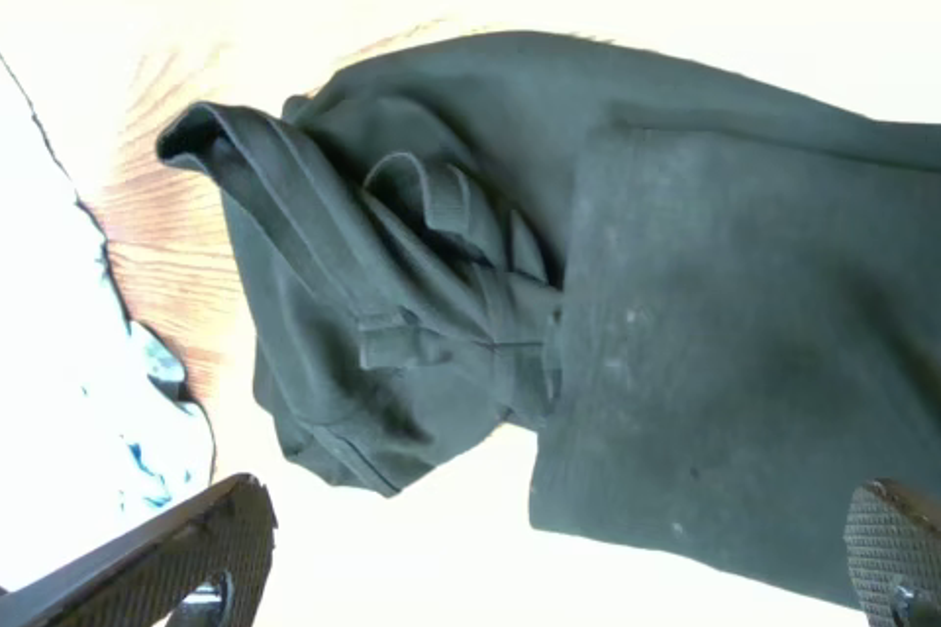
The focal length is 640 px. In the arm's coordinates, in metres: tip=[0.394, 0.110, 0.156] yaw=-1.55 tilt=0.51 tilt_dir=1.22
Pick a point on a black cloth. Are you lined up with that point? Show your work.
Black cloth: at (789, 298)
Spot straight below the gripper: (756, 285)
Offset right in the image ≈ 0.011 m
Offset up in the image ≈ -0.003 m
Image right, in the arm's axes = (cos(yaw), sin(yaw)) = (cos(-1.55), sin(-1.55)) = (0.021, -1.000)
Image up, in the arm's axes = (-sin(yaw), cos(yaw)) = (1.000, 0.021)
Move = offset right × image right + offset up × image up = 0.011 × (0.021, -1.000) + (-0.003) × (1.000, 0.021) = (-0.003, -0.011) m
Goal = tip + move = (0.394, 0.110) + (-0.003, -0.011) = (0.391, 0.099) m
Length of the move = √((-0.003)² + (-0.011)²) = 0.011 m
Lined up (within 0.02 m)? 0.011 < 0.02, so yes
